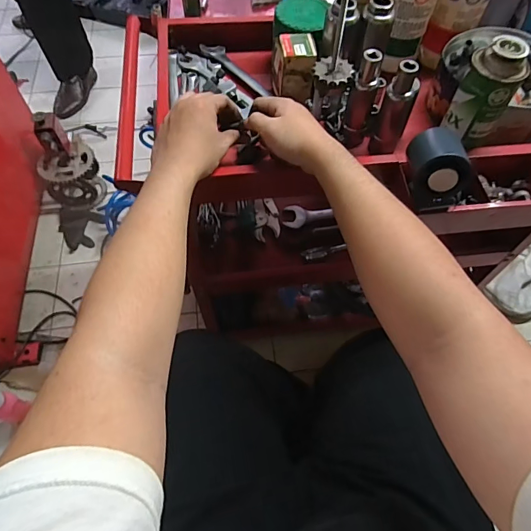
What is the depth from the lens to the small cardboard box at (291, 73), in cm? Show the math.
Edges: (299, 33), (287, 98)
Physical span across the line of sight ≈ 10.1 cm
Apparent span = √((299 − 287)² + (98 − 33)²) = 66 px
Focal length ≈ 410 px
Distance = focal length × physical span / apparent span = 410 × 10.1 / 66 = 62.7 cm
